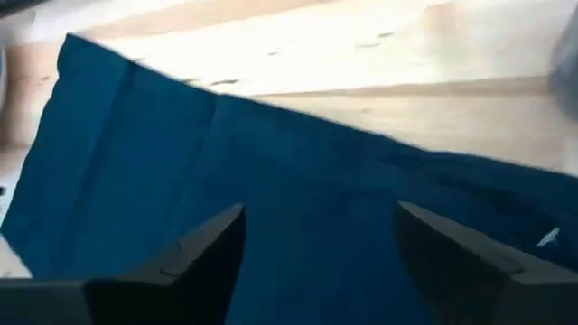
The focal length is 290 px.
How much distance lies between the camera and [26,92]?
34.5 centimetres

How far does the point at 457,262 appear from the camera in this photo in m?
0.072

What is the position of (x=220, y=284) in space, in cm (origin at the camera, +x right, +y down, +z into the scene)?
(-1.9, 3.4, 8.2)

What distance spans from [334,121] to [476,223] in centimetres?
8.8

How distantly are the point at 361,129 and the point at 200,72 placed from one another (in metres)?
0.134

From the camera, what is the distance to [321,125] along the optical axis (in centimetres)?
17.4

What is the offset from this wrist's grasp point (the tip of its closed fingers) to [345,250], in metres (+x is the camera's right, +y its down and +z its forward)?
(0.019, 0.028, 0.048)

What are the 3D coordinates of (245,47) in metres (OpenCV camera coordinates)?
(-0.032, -0.083, 0.208)

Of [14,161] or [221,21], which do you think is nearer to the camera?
[221,21]

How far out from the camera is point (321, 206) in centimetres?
16.7

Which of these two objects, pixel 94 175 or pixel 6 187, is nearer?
pixel 94 175

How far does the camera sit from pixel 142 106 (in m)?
0.248

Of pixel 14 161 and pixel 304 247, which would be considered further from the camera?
pixel 14 161

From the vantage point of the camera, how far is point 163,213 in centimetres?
21.5

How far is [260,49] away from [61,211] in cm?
24.2

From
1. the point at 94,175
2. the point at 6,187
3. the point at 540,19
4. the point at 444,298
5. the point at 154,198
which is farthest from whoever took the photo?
the point at 6,187

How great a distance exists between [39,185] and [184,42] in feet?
0.719

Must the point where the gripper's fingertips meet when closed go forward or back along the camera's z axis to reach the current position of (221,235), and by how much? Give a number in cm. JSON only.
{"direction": "back", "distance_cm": 2.9}

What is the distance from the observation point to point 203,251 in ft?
0.225

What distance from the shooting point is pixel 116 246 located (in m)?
0.234

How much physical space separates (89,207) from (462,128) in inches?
11.41

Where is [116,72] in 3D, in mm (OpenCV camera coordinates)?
(-162, -85, 270)

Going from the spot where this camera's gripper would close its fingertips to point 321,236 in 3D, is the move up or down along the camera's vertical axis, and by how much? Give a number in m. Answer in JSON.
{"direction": "down", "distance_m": 0.022}

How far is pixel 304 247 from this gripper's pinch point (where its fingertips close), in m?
0.065

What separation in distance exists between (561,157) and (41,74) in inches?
18.43

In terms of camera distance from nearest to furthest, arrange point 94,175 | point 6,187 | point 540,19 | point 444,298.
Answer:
point 444,298, point 540,19, point 94,175, point 6,187

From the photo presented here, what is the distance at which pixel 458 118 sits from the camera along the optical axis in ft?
0.468
